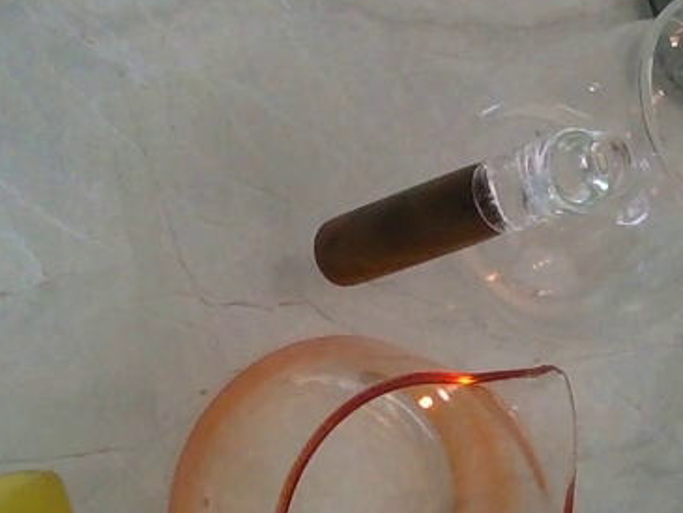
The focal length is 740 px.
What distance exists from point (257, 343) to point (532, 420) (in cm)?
10.7

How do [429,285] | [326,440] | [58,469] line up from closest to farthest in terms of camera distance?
[58,469] < [326,440] < [429,285]

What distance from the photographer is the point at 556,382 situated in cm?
27.8

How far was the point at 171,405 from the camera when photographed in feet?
0.781

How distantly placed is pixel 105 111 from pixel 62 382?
3.45 inches

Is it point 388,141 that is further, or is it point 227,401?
point 388,141

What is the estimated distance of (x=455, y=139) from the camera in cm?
28.6

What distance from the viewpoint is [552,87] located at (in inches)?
12.01

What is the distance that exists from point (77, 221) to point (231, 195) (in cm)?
4.9

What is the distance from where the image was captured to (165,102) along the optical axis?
0.257 meters

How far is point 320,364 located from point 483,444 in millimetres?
67

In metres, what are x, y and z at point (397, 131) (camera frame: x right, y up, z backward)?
(0.022, 0.048, -0.280)

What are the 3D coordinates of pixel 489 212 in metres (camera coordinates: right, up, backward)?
(0.038, 0.011, -0.184)

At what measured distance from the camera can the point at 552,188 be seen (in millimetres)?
175

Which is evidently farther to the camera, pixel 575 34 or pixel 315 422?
pixel 575 34

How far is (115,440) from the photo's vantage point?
0.760 feet

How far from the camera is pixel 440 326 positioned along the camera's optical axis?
269 mm

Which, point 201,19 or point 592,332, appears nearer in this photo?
point 201,19

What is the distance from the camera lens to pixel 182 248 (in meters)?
0.249

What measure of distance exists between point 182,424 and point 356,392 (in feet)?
0.187

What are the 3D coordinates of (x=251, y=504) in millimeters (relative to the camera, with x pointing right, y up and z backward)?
(-28, -78, -239)

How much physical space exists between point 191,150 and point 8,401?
0.095m

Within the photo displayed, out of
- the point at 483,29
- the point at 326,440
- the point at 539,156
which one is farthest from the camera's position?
the point at 483,29
